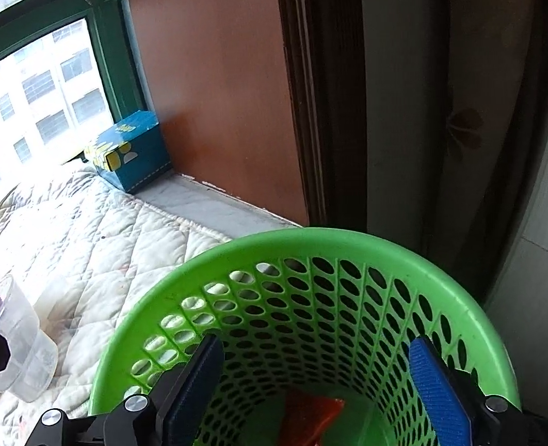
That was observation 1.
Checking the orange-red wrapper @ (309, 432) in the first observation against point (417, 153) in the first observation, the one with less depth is the orange-red wrapper @ (309, 432) in the first observation.
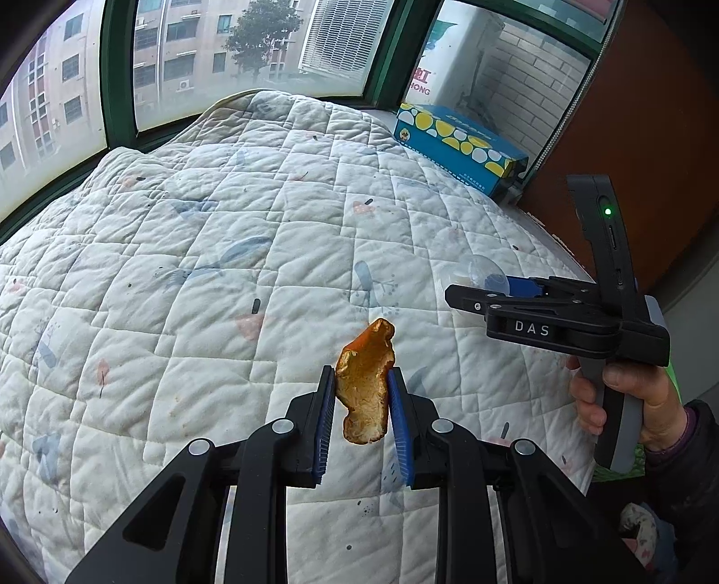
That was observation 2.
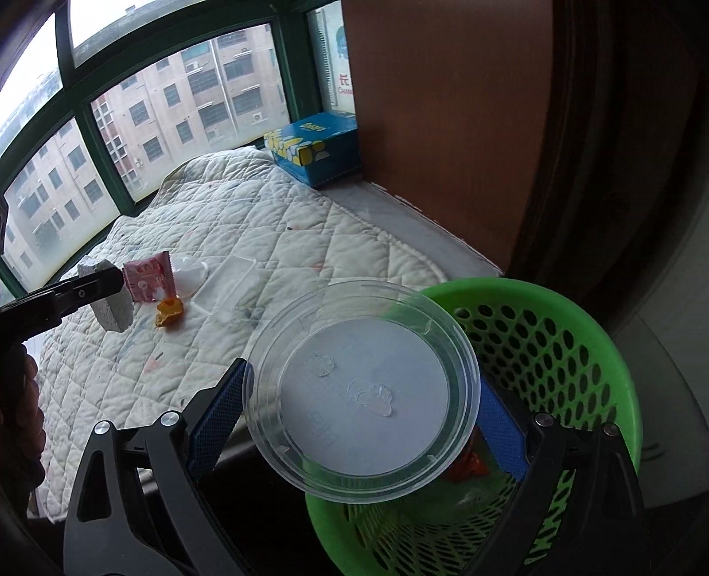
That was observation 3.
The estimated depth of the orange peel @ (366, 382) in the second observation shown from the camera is 11.9 cm.
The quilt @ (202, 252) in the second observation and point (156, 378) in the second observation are 11.7 cm apart.
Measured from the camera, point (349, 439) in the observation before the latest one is 11.4 cm away.
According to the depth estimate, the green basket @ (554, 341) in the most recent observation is 20.7 cm from the camera.
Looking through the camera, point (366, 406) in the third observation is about 10.6 cm away.
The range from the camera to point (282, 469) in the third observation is 8.7 cm.
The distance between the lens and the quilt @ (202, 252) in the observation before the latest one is 21.2 cm.
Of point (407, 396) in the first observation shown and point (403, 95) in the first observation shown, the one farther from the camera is point (403, 95) in the first observation shown.
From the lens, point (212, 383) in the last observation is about 23.7 cm away.
